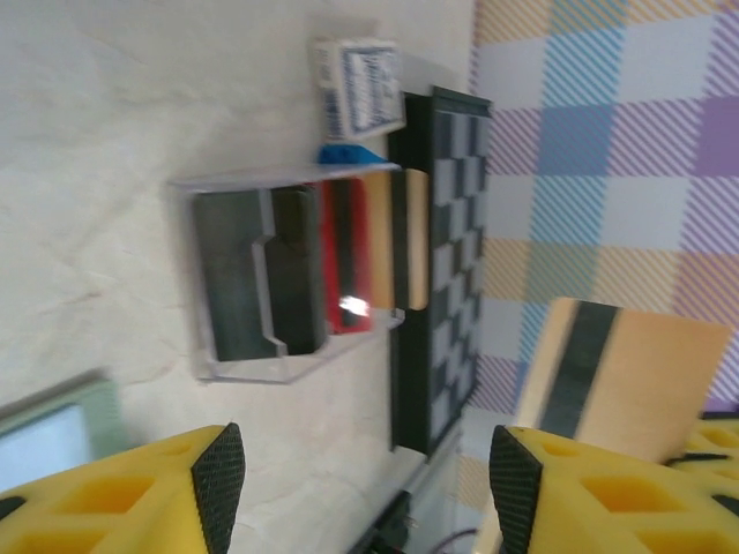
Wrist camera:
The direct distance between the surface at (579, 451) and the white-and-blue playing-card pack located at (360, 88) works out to 29 cm.
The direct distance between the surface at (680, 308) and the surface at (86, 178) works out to 63 cm.
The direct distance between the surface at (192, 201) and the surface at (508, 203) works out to 51 cm.
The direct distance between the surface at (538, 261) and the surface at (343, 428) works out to 39 cm.
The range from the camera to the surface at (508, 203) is 63 cm.
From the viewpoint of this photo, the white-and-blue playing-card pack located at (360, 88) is 31 cm away.
